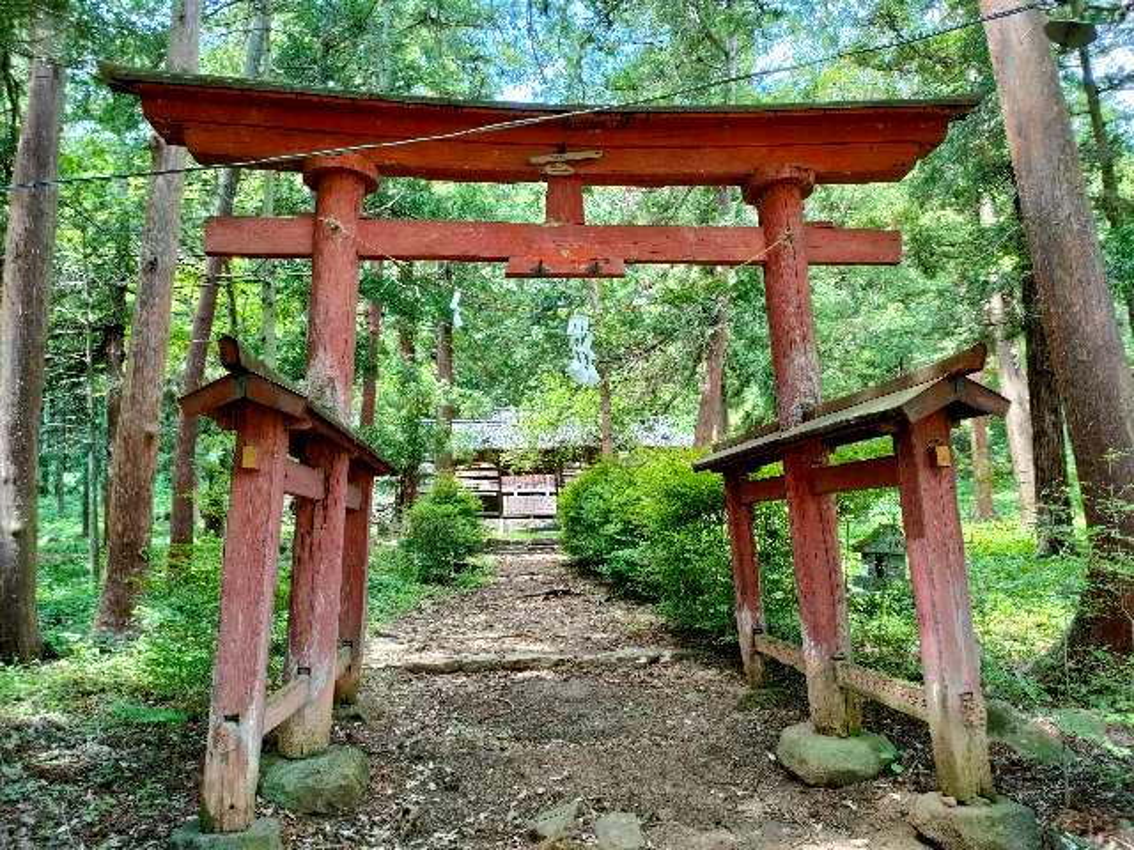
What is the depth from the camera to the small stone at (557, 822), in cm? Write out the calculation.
Opposite edges: (528, 827), (580, 801)
Actual span parallel to the image plane ~ 30.3 cm
Apparent span = sqrt((580 - 528)**2 + (827 - 801)**2) = 58 px
Focal length ~ 730 px
Distance = focal length * actual span / apparent span = 730 * 30.3 / 58 = 381.4 cm
